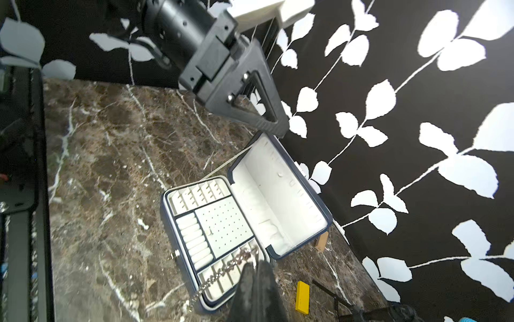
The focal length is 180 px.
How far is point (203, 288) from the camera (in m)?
0.314
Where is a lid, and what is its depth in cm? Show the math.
Position in the image: (288, 215)
Opposite edges: (244, 153), (306, 242)
Size in pixels = √((306 - 244)² + (242 - 153)²) = 108 px
Real size ≈ 23.4 cm
Distance from the camera = focal length × real size / size in pixels = 180 × 23.4 / 108 = 39.0 cm
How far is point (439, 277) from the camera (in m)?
0.473
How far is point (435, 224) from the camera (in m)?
0.462
